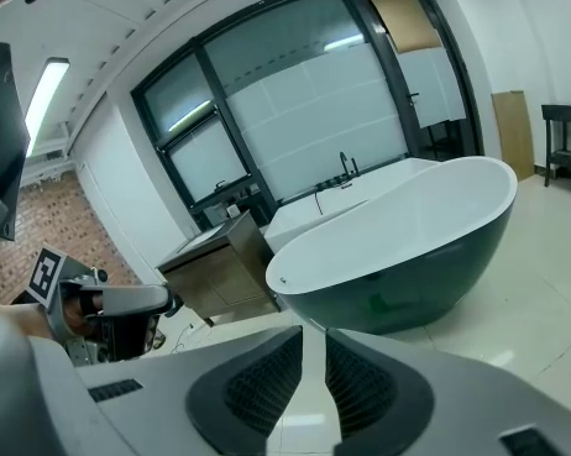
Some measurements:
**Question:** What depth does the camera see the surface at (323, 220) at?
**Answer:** Its depth is about 115.0 cm.

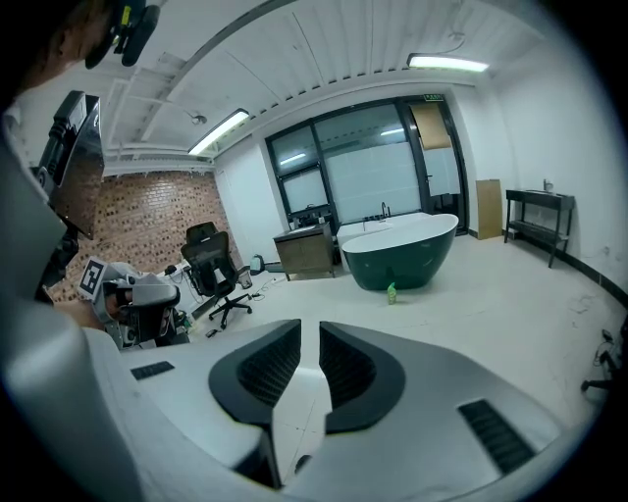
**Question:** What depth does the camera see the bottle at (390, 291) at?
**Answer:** Its depth is about 122.3 cm.

